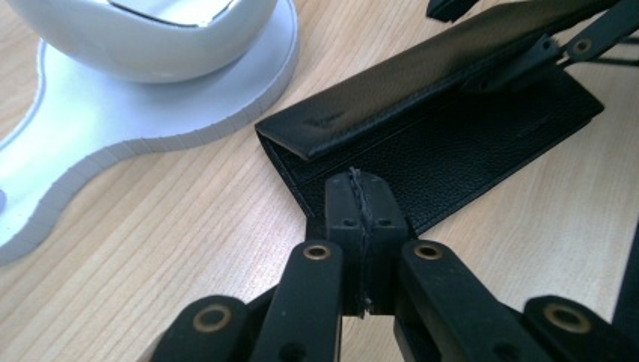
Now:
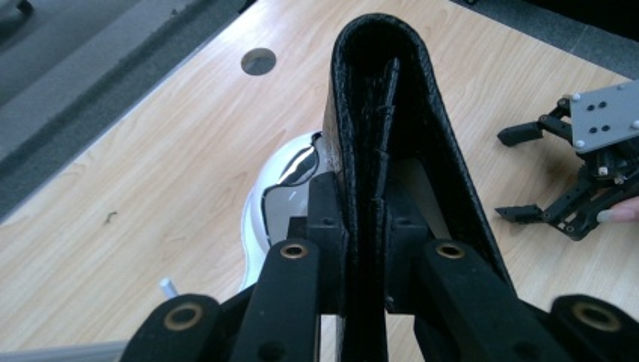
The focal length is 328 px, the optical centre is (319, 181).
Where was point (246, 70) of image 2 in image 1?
out of view
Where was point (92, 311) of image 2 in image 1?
out of view
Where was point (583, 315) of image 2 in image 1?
on the gripper
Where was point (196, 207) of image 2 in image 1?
out of view
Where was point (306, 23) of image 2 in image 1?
out of view
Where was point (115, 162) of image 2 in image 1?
out of view
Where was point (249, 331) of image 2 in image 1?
on the gripper
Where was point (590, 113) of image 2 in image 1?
out of view
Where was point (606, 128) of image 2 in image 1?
out of view
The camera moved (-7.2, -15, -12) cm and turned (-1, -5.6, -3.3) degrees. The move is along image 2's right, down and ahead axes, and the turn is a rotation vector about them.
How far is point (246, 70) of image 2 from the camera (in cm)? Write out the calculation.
Match in image 1: out of view, so can't triangulate
Depth by eye: about 44.7 cm
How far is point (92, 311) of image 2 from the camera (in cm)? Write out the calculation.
Match in image 1: out of view, so can't triangulate
Depth by eye: about 33.5 cm
